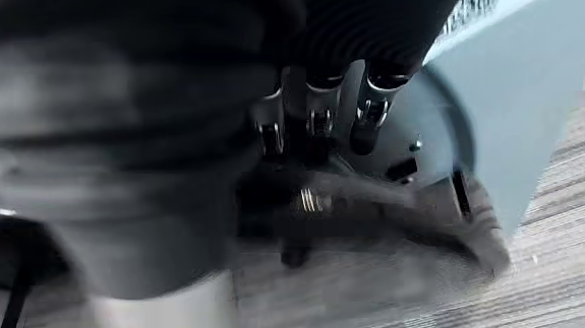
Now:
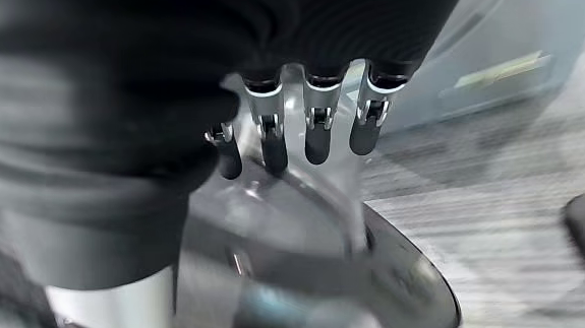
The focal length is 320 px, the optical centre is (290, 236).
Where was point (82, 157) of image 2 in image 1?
on the gripper
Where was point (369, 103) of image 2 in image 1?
on the gripper
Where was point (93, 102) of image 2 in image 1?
on the gripper
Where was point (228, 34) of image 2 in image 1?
on the gripper
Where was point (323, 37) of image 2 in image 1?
on the gripper
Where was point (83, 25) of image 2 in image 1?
on the gripper
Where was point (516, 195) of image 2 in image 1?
out of view
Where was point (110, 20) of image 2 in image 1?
on the gripper
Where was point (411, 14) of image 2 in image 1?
on the gripper
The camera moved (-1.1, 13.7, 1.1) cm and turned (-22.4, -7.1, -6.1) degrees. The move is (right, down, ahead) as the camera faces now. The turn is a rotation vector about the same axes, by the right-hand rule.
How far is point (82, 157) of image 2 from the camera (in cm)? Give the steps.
In image 1: it moves with the camera, so can't triangulate
Depth by eye ≈ 4.3 cm
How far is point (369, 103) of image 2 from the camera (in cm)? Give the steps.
In image 1: it moves with the camera, so can't triangulate
Depth by eye ≈ 13.1 cm
